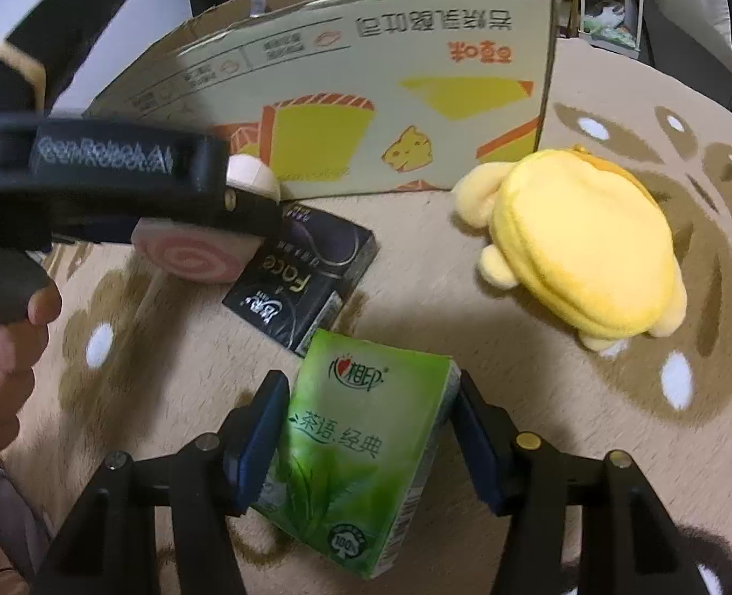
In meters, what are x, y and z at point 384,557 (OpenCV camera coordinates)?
(0.005, 0.076, 0.075)

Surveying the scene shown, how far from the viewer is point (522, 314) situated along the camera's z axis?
13.3 centimetres

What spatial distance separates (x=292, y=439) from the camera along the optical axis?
0.10m

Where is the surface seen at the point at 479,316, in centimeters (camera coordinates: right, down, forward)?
(4.9, 0.8, 13.7)

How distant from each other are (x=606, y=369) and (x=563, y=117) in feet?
0.60

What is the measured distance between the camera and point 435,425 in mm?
87

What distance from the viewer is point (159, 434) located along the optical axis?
0.14 m

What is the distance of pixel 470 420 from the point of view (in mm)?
84

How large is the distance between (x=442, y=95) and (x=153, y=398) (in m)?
0.21

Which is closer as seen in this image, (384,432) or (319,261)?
(384,432)

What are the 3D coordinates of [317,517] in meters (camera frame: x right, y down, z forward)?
(-0.014, 0.065, 0.082)

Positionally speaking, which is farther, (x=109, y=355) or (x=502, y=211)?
(x=109, y=355)

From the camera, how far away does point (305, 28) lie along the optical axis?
9.1 cm

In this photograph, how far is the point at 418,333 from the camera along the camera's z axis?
0.14 meters

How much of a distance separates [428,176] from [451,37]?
78 mm

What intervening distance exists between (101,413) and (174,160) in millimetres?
179

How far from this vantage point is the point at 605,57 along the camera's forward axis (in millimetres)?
242

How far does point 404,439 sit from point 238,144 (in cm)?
15.3

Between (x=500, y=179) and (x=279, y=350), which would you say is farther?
(x=279, y=350)

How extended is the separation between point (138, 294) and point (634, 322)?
0.27 m

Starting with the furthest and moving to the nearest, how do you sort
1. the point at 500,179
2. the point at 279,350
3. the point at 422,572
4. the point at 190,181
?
the point at 279,350 > the point at 500,179 > the point at 422,572 > the point at 190,181

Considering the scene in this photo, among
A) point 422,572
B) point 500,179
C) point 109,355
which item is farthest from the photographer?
point 109,355

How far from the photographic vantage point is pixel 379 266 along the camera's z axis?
15.9 centimetres
